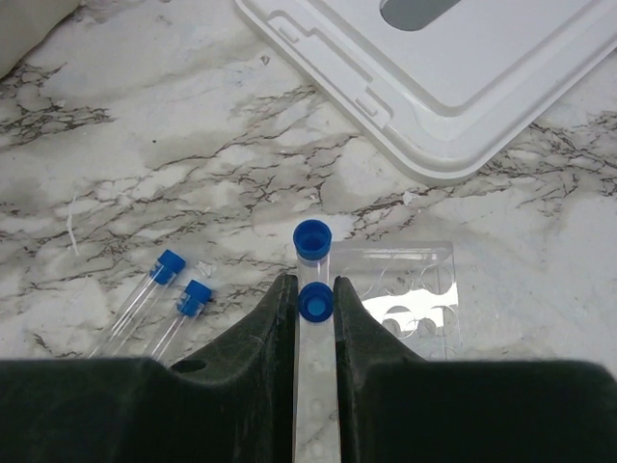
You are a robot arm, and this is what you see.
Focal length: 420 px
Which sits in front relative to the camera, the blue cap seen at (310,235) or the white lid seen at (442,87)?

the blue cap

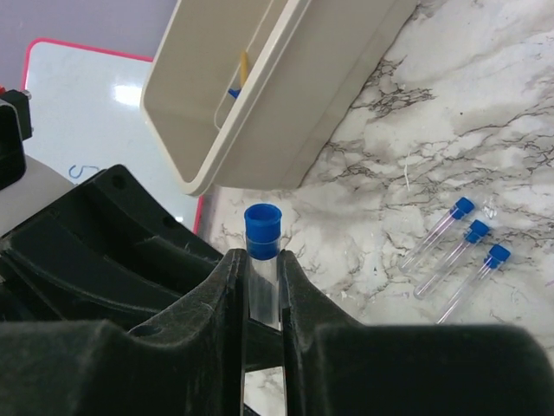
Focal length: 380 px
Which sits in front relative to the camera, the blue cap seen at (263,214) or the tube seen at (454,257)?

the blue cap

